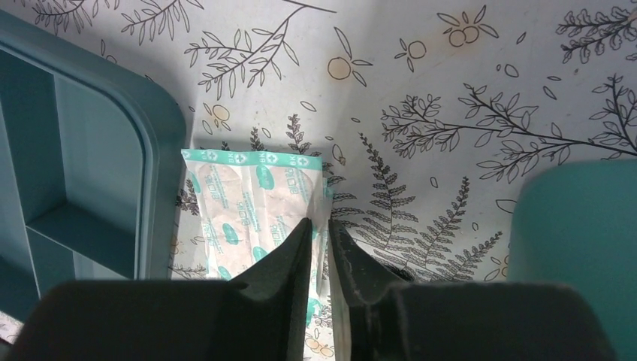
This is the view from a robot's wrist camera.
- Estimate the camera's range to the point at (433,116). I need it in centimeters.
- 11.7 centimeters.
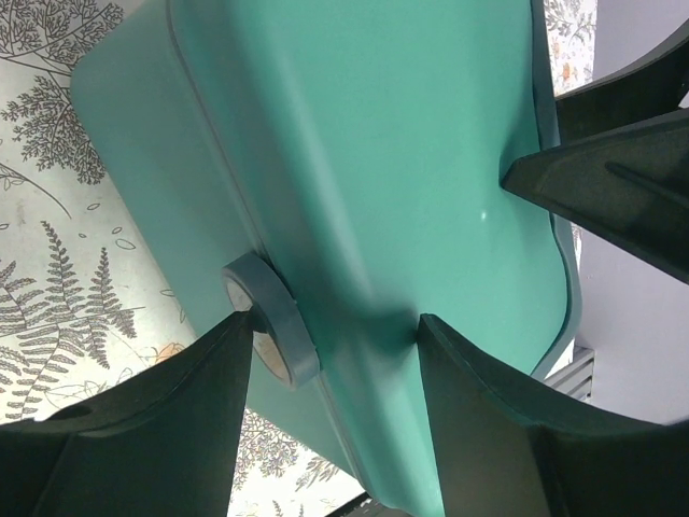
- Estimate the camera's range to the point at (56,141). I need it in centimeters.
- 20.7 centimeters.
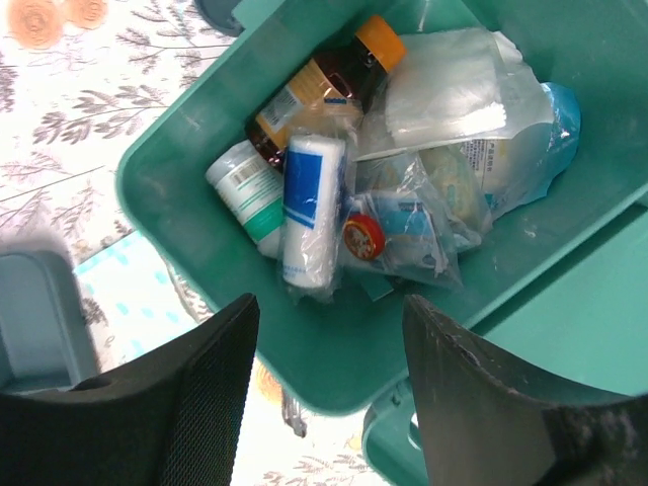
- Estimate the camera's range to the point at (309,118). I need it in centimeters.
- 24.1 centimeters.
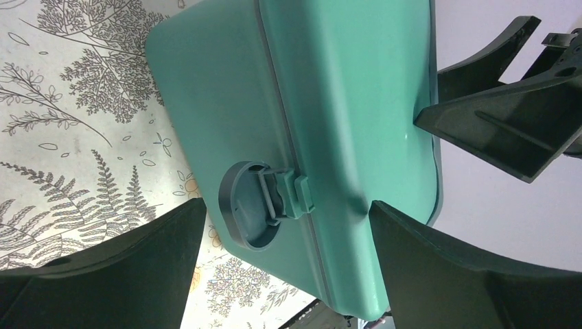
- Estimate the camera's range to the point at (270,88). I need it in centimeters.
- 13.6 centimeters.
